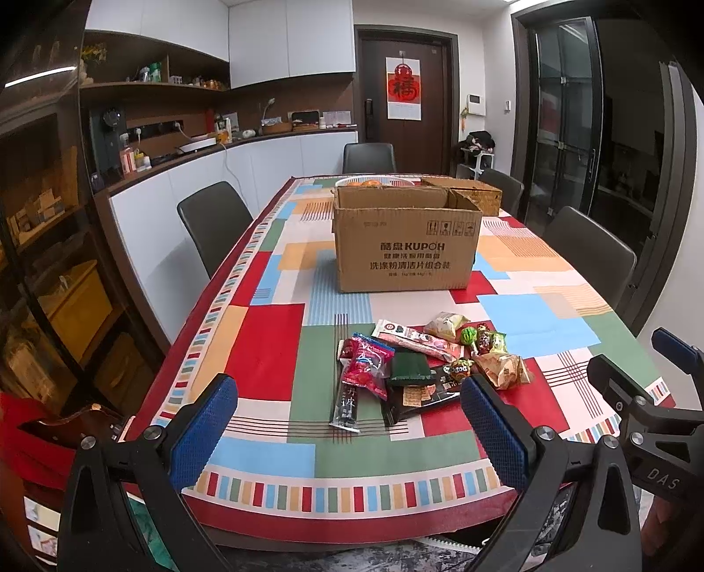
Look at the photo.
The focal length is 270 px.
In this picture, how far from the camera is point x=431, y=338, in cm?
The depth is 35cm.
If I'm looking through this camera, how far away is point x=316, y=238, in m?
0.65m, roughly.
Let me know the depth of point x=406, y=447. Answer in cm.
About 24cm from the camera.
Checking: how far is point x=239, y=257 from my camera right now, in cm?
I'd say 59cm.
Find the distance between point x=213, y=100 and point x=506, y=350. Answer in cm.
Best guess: 274cm.
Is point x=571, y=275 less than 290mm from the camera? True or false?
False
